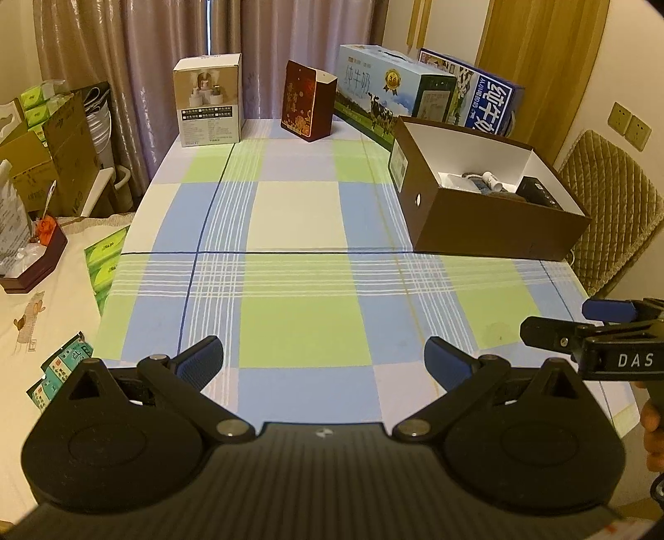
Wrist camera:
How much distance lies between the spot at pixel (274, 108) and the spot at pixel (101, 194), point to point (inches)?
Roughly 37.6 in in a straight line.
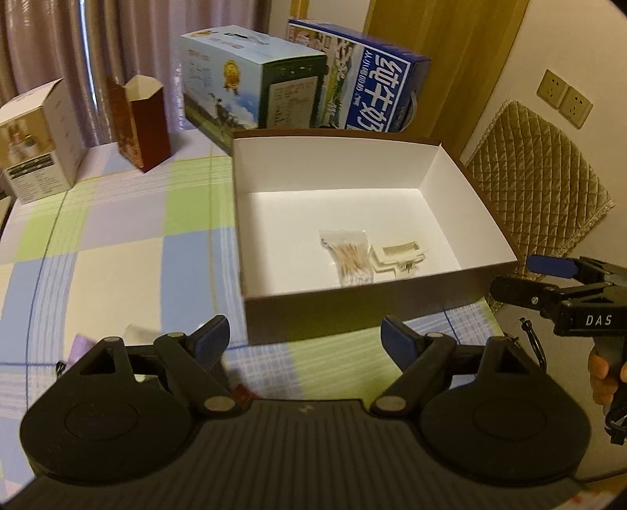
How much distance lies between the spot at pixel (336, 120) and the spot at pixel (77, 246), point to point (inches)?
Roughly 20.5 in in a straight line.
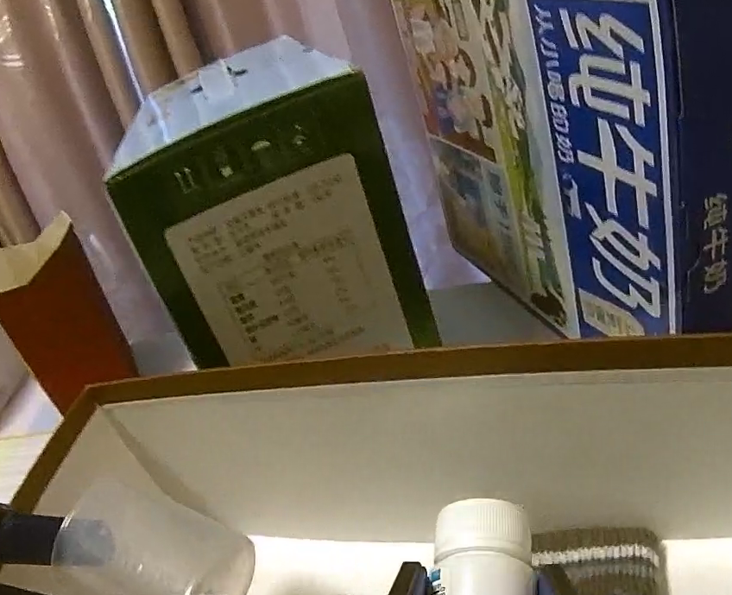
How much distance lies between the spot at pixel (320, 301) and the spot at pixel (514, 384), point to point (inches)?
Roughly 5.2 in in a straight line.
